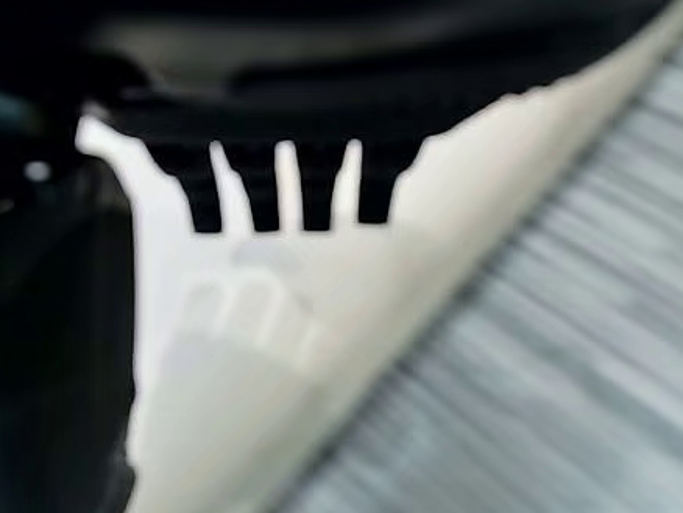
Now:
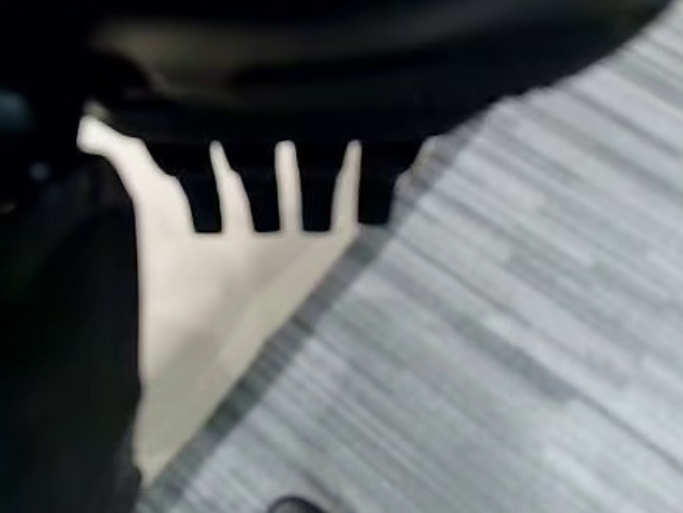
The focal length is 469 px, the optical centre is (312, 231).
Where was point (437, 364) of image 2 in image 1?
[550, 414]
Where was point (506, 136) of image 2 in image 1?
[622, 174]
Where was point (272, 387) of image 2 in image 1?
[371, 430]
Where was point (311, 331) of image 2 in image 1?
[413, 374]
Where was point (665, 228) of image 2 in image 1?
out of view
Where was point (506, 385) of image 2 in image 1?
[629, 443]
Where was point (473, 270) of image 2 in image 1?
[587, 314]
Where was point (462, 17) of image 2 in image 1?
on the gripper
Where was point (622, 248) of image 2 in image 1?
out of view
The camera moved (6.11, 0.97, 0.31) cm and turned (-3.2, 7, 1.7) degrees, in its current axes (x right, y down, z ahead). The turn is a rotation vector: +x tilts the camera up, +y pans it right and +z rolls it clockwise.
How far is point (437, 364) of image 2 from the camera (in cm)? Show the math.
Match in image 1: (550, 414)
Lens distortion: small
Without the rotation = (550, 414) rotated by (3.2, -7, -1.7) degrees = (483, 370)
Disparity in x = 483 - 437 = 46 px
Pixels from centre = 483 - 312 = 171 px
Depth = (focal length * move right - pixels from centre * move ahead) / disparity = (469 * 6.11 - 171 * 0.31) / 46 = (2865.59 - 53.01) / 46 = 2812.58 / 46 = 61.1 cm
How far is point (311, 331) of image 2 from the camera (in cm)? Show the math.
Match in image 1: (413, 374)
Lens distortion: small
Without the rotation = (413, 374) rotated by (3.2, -7, -1.7) degrees = (357, 341)
Disparity in x = 357 - 311 = 46 px
Pixels from centre = 357 - 312 = 45 px
Depth = (focal length * move right - pixels from centre * move ahead) / disparity = (469 * 6.11 - 45 * 0.31) / 46 = (2865.59 - 13.95) / 46 = 2851.64 / 46 = 62.0 cm
